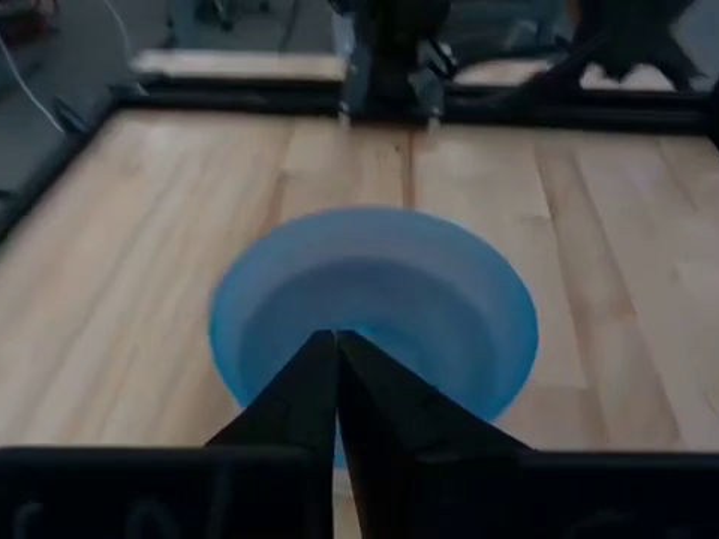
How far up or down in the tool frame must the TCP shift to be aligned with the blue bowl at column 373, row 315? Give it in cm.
8.5 down

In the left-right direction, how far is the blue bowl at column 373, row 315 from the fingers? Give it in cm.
4.1 right

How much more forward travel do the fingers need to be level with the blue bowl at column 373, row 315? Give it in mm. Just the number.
208

